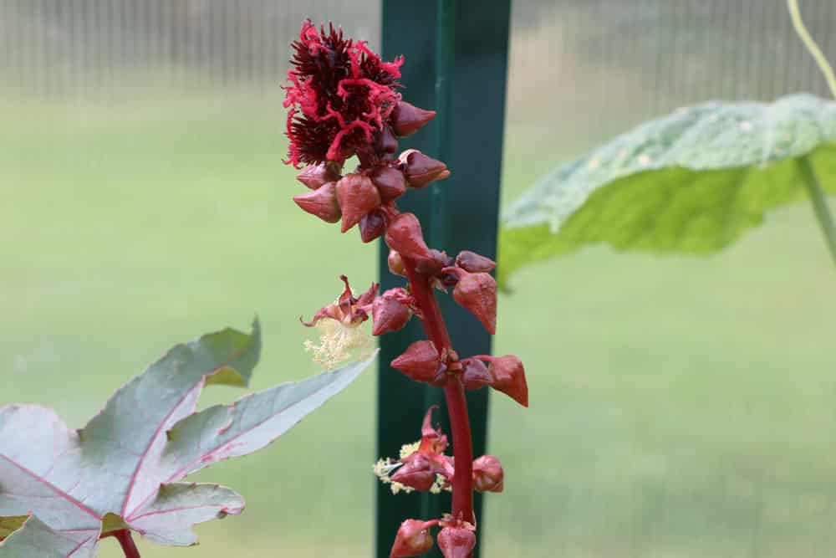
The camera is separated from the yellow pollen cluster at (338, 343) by 9.7 inches.
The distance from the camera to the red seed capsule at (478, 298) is 8.9 inches.
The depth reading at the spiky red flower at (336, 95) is 9.0 inches.
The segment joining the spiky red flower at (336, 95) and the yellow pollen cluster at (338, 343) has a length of 1.9 inches.
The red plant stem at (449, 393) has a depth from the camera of 9.4 inches.
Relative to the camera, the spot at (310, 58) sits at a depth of 9.0 inches.
